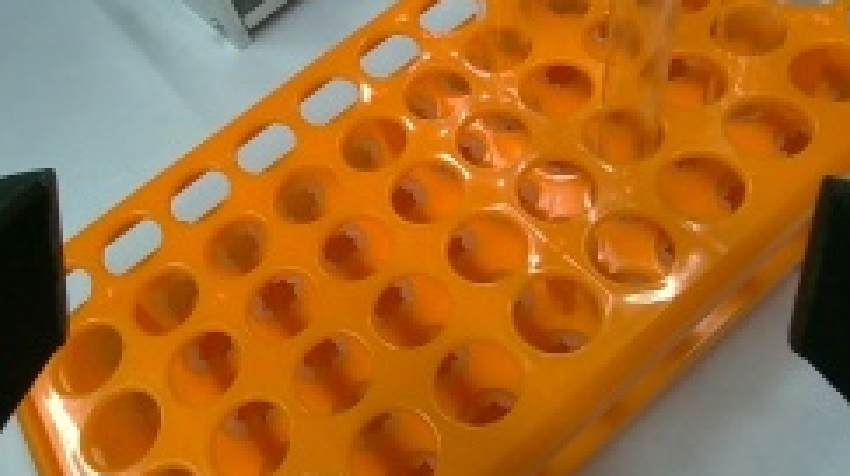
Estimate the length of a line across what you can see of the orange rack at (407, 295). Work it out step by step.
True span ≈ 12.7 cm
Edges: (353, 37), (632, 418)
Span in pixels = √((632 − 353)² + (418 − 37)²) = 472 px
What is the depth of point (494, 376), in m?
0.163
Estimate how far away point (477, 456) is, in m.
0.148
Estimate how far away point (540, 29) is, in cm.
21.3
